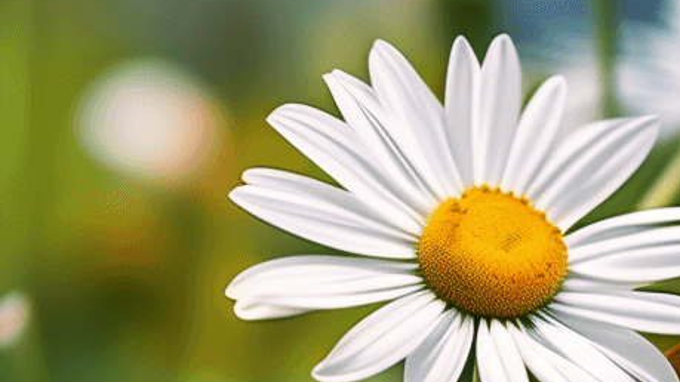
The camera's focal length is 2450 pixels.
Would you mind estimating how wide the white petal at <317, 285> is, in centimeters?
0.5cm
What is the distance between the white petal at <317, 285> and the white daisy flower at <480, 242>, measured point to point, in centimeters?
1.7cm
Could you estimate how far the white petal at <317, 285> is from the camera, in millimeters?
220mm
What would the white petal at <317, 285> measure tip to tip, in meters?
0.017m
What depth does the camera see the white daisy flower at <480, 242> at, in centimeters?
22.8cm
